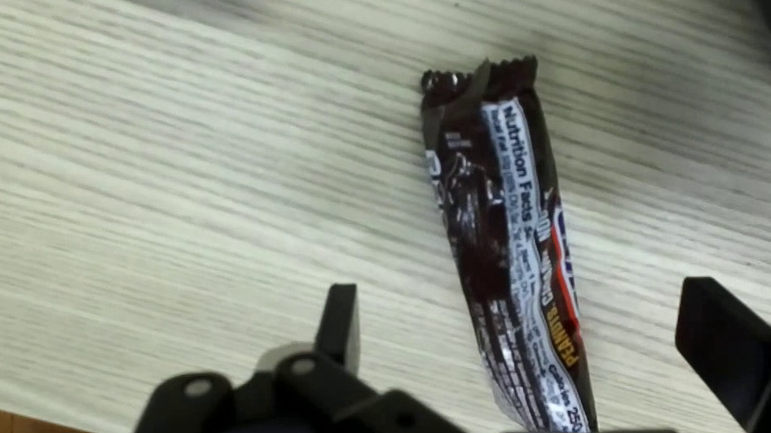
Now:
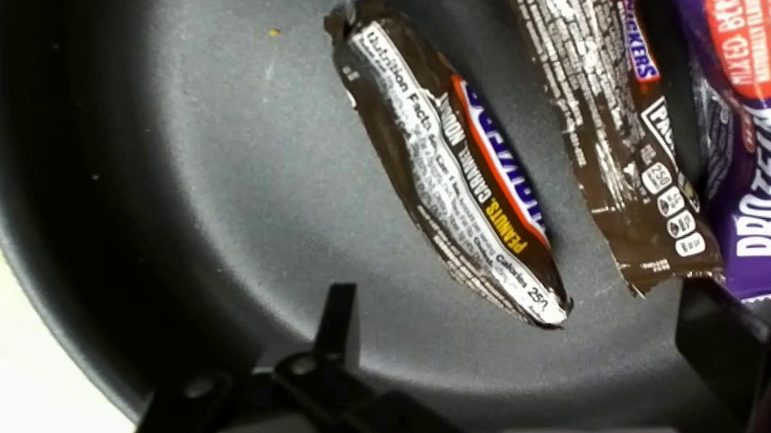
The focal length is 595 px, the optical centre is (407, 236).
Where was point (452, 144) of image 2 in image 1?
moved
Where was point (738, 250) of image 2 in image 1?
out of view
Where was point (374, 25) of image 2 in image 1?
moved
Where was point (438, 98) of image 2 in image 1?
moved
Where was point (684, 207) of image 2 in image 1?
out of view
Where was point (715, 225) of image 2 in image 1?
out of view
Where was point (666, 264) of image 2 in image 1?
out of view
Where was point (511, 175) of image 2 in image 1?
moved
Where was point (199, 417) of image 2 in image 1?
on the gripper
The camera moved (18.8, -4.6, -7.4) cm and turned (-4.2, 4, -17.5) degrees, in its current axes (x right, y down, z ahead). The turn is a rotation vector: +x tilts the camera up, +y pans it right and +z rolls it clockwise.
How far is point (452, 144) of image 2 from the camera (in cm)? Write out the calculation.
Same point in image 1: it moved, so can't triangulate
Depth by eye ≈ 18.2 cm
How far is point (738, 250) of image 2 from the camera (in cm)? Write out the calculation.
Same point in image 1: out of view, so can't triangulate
Depth by eye ≈ 18.5 cm
